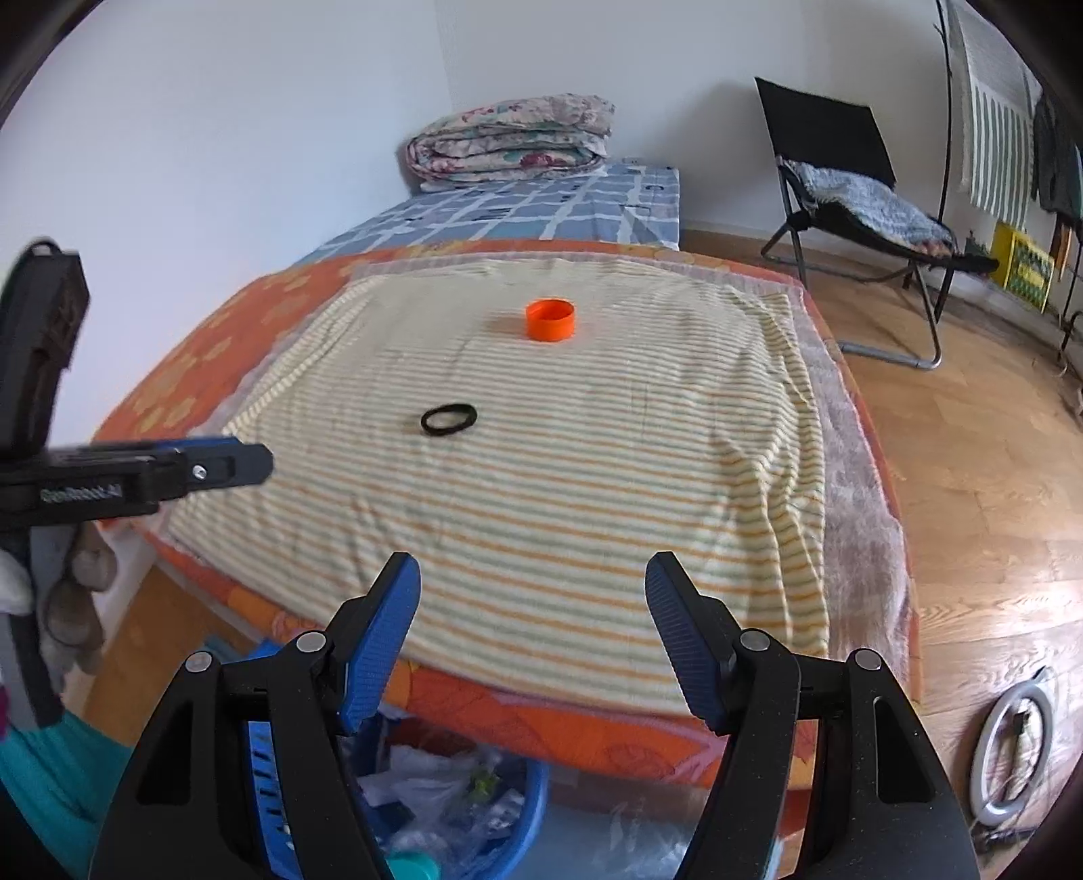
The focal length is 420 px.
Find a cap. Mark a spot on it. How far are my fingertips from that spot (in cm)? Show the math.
Where the fingertips would meet: pixel (535, 565), depth ~ 12.9 cm
Cap: pixel (550, 320), depth ~ 36.1 cm
Forward = object depth - fingertip depth = 36.1 - 12.9 = 23.2 cm
Right of the fingertips ~ 1.5 cm
Down from the fingertips ~ -15.3 cm
Straight-line distance = sqrt(forward**2 + right**2 + down**2) = sqrt(23.2**2 + 1.5**2 + (-15.3)**2) = 27.8 cm
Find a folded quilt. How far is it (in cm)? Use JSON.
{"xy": [512, 146], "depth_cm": 115.6}
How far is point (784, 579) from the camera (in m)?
0.20
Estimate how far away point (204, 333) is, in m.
0.64
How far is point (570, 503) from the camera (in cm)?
25.4
